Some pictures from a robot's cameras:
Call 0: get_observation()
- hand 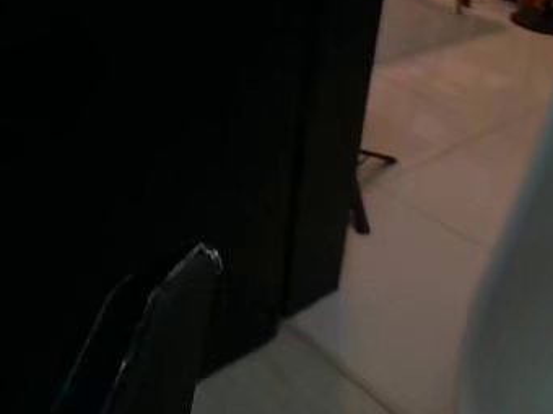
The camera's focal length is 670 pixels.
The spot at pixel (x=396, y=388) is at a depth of 112 centimeters.
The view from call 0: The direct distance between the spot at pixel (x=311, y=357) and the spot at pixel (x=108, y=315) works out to 112 centimeters.
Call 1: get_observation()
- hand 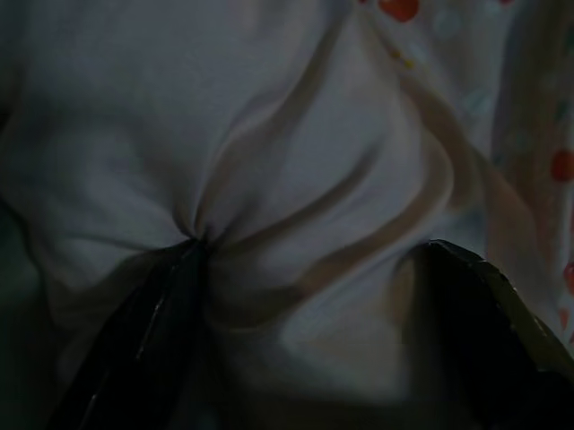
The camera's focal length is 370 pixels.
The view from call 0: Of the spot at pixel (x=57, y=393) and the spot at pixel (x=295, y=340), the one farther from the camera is the spot at pixel (x=295, y=340).
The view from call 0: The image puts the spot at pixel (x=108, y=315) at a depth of 8 centimeters.
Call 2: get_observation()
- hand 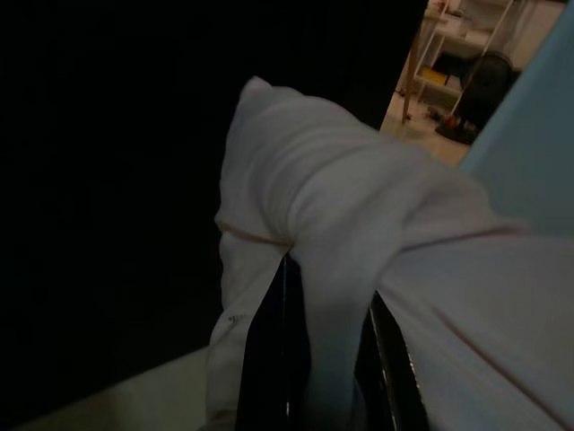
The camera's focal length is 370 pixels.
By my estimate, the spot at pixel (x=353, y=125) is 15 centimeters from the camera.
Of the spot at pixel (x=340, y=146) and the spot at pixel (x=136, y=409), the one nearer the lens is the spot at pixel (x=340, y=146).
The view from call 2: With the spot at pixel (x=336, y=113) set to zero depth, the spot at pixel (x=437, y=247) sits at -5 centimeters.
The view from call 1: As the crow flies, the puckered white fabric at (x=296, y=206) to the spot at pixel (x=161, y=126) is 4 centimeters.
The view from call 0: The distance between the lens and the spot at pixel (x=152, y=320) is 8 centimeters.
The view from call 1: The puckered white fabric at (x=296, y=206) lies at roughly 9 centimeters from the camera.
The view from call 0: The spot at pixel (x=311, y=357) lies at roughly 117 centimeters from the camera.
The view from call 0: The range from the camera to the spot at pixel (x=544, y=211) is 47 centimeters.
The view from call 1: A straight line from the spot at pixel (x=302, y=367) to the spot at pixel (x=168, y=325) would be 3 centimeters long.
